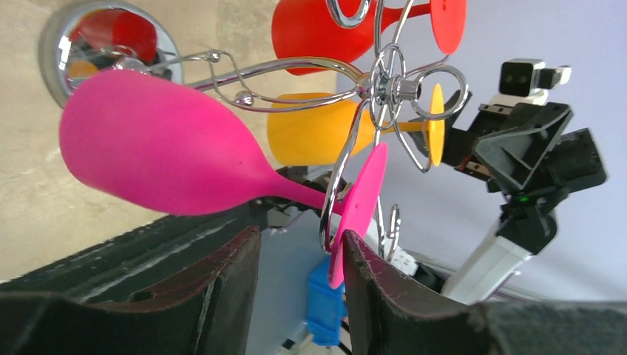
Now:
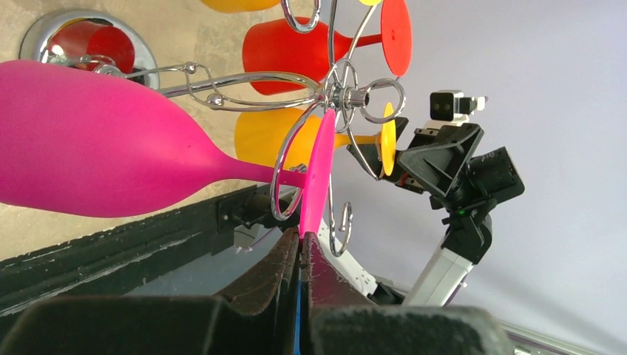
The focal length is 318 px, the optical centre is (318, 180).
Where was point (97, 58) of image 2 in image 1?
[118, 49]
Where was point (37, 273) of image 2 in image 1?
[85, 271]
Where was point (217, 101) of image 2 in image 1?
[247, 100]
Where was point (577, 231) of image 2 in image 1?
out of view
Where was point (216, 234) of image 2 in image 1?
[250, 219]
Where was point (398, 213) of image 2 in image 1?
[436, 188]
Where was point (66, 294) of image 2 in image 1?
[114, 288]
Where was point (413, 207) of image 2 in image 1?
[452, 182]
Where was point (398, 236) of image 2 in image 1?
[435, 212]
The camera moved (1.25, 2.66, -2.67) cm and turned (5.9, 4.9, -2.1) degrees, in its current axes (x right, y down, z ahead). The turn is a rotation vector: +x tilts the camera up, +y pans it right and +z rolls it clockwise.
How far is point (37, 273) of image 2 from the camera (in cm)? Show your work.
Match in image 1: (85, 271)
Lens distortion: small
Corrected for the turn = (85, 271) rotated by (-5.9, -4.9, 2.1) degrees = (26, 306)
Parallax in y = 306 - 273 = 33 px
Pixels from centre = 306 - 180 = 126 px
Depth = (focal length × move down - pixels from centre × move ahead) / parallax = (318 × 2.66 - 126 × (-2.67)) / 33 = (845.88 - (-336.42)) / 33 = 1182.3 / 33 = 35.8 cm
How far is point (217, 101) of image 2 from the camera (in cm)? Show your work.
Match in image 1: (247, 100)
Lens distortion: small
Corrected for the turn = (247, 100) rotated by (-5.9, -4.9, 2.1) degrees = (222, 130)
Parallax in y = 130 - 101 = 29 px
Pixels from centre = 130 - 180 = -50 px
Depth = (focal length × move down - pixels from centre × move ahead) / parallax = (318 × 2.66 - (-50) × (-2.67)) / 29 = (845.88 - 133.5) / 29 = 712.38 / 29 = 24.6 cm
